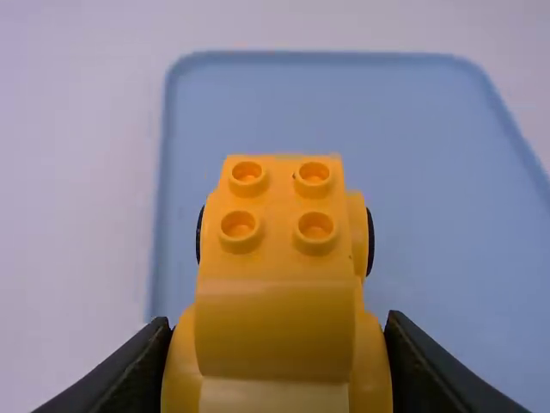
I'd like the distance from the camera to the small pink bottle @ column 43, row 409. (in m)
I don't see a small pink bottle.
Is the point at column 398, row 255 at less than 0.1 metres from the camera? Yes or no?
no
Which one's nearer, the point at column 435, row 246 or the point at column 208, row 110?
the point at column 435, row 246
